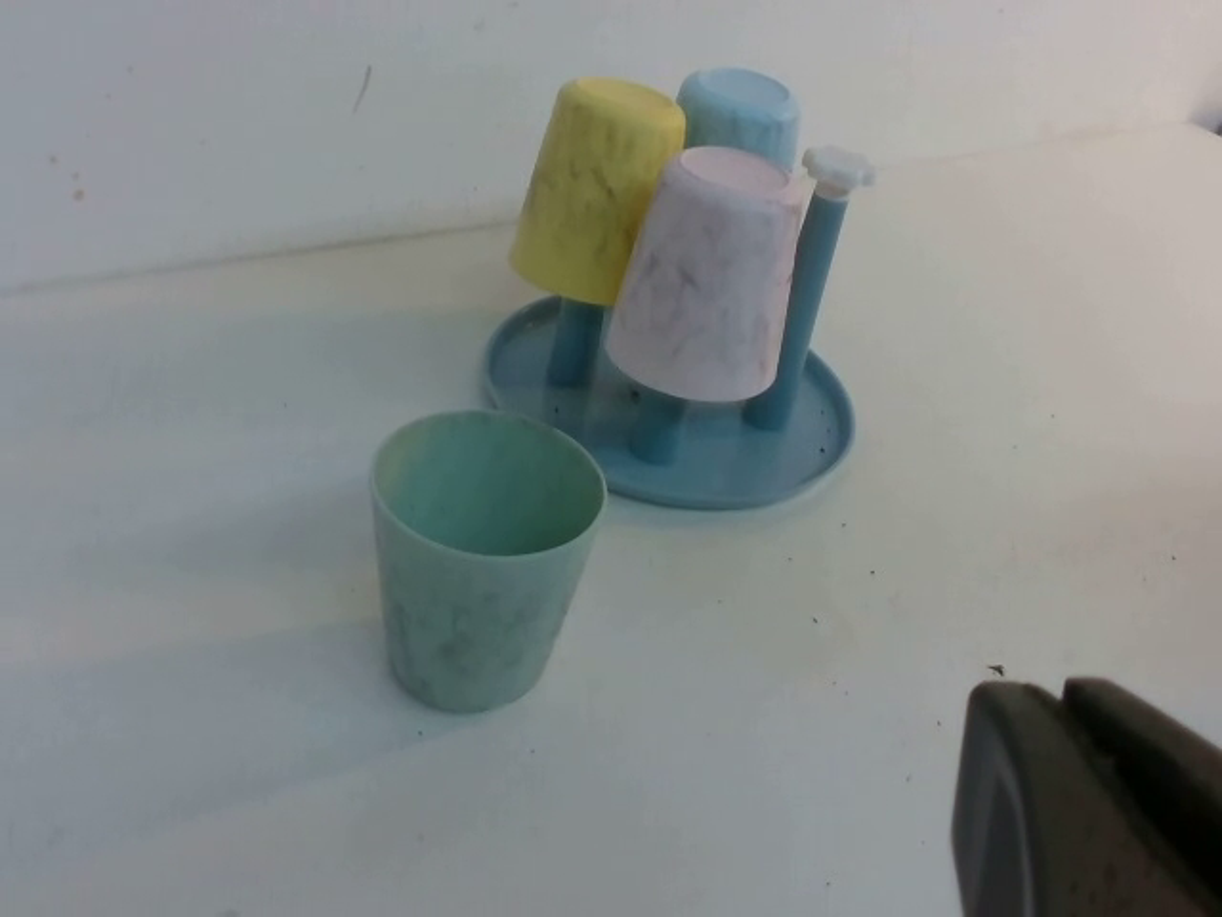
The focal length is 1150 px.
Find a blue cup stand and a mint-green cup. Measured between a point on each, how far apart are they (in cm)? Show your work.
Blue cup stand: at (827, 434), depth ≈ 55.2 cm
Mint-green cup: at (484, 560), depth ≈ 33.2 cm
Offset across the image ≈ 14.8 cm
Depth offset = 55.2 − 33.2 = 22.0 cm
Total distance = √(offset across the image² + depth offset²) = √(14.8² + 22.0²) = 26.5 cm
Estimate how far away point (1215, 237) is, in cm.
78.9
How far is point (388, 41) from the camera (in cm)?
57.9
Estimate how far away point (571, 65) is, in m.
0.64
